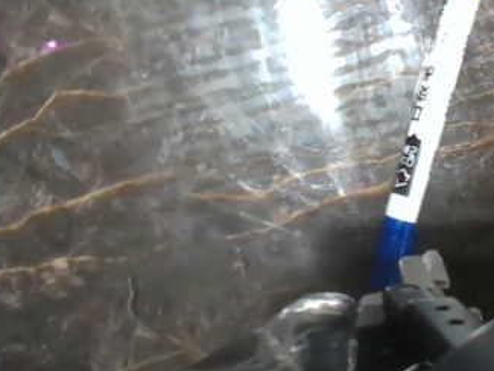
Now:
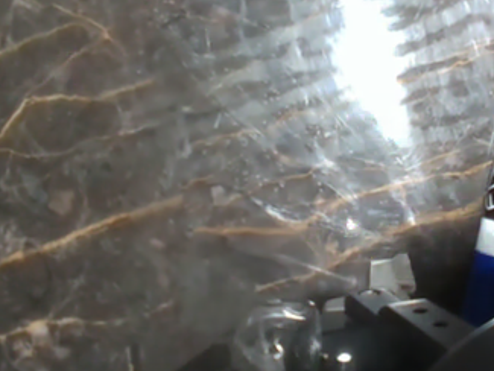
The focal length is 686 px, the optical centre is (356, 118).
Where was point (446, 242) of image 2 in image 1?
[365, 208]
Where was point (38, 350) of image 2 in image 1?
[60, 279]
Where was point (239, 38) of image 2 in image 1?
[221, 56]
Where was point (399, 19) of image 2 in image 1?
[339, 49]
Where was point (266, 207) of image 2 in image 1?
[237, 180]
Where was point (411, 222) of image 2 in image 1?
[341, 194]
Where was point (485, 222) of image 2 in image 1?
[392, 195]
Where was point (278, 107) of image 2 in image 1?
[249, 107]
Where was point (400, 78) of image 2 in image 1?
[337, 91]
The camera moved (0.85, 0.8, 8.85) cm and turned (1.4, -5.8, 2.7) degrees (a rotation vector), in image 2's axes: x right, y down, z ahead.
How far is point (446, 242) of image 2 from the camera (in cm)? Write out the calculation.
Same point in image 1: (365, 208)
Lens distortion: small
Without the rotation = (365, 208) rotated by (-1.4, 5.8, -2.7) degrees = (440, 224)
Shift in y = 224 − 242 = -18 px
Pixels from centre = 224 − 118 = 106 px
Depth = (focal length × move down − pixels from centre × move ahead) ÷ shift = (686 × 0.8 − 106 × 8.85) ÷ (-18) = (548.8 − 938.1) ÷ (-18) = -389.3 ÷ (-18) = 21.6 cm
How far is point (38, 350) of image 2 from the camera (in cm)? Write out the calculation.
Same point in image 1: (60, 279)
Lens distortion: small
Without the rotation = (60, 279) rotated by (-1.4, 5.8, -2.7) degrees = (146, 302)
Shift in x = 146 − 38 = 108 px
Pixels from centre = 146 − 356 = -210 px
Depth = (focal length × move right − pixels from centre × move ahead) ÷ shift = (686 × 0.85 − (-210) × 8.85) ÷ 108 = (583.1 − (-1858.5)) ÷ 108 = 2441.6 ÷ 108 = 22.6 cm
